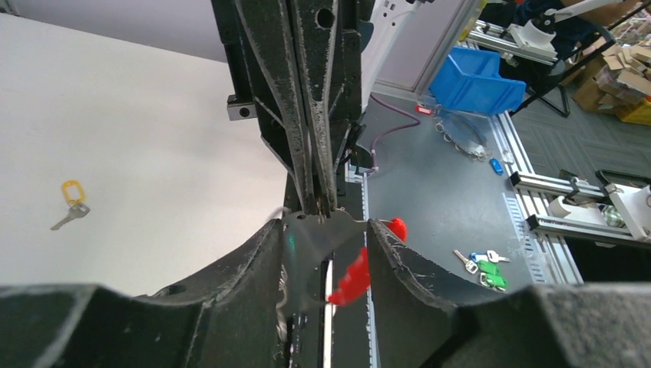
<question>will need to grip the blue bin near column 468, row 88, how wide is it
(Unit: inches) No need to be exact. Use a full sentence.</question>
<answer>Measured across, the blue bin near column 468, row 88 comes to 9in.</answer>
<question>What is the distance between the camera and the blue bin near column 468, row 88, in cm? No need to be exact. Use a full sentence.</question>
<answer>The blue bin near column 468, row 88 is at a depth of 85cm.</answer>
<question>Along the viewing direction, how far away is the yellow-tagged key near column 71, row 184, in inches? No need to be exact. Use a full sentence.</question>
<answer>In camera coordinates, the yellow-tagged key near column 71, row 184 has a depth of 21in.</answer>
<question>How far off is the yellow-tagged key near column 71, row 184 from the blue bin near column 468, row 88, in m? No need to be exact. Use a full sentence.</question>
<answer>The distance separating the blue bin near column 468, row 88 and the yellow-tagged key near column 71, row 184 is roughly 0.88m.</answer>
